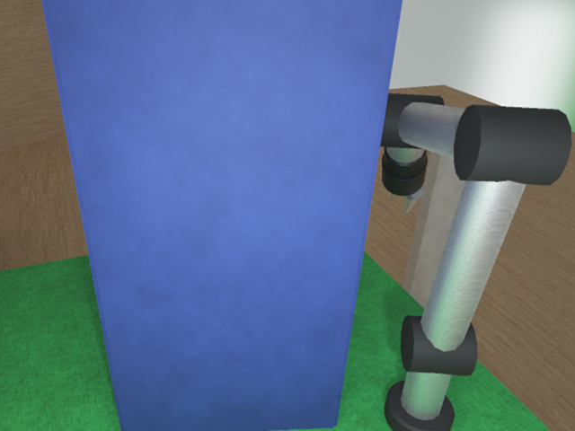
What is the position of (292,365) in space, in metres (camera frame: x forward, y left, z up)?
(0.663, -0.007, -0.210)

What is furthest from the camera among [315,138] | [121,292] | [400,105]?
[400,105]

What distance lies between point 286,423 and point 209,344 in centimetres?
19.9

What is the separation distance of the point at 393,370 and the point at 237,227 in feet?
1.535

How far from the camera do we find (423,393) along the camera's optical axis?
69.4 centimetres

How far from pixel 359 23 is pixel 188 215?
267 mm

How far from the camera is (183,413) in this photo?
690 millimetres

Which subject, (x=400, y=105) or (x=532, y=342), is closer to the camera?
(x=400, y=105)

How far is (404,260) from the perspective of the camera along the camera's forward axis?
109.12 inches

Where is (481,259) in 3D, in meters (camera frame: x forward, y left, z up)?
(0.549, -0.221, -0.050)

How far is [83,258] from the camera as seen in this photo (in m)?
1.092

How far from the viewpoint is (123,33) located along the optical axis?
1.420 feet

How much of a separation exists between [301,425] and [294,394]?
70 mm

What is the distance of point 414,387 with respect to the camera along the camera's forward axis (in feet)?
2.299

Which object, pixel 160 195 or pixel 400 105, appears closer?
pixel 160 195

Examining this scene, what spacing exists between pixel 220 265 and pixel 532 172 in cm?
35.0

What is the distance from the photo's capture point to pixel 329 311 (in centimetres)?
62.0

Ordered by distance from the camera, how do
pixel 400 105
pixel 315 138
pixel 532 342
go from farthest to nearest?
pixel 532 342 > pixel 400 105 > pixel 315 138

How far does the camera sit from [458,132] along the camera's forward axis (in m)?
0.524

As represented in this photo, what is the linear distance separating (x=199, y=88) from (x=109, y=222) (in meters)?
0.184

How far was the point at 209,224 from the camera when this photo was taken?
54.0cm

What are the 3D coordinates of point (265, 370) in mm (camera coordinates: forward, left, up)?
(663, 31, -216)
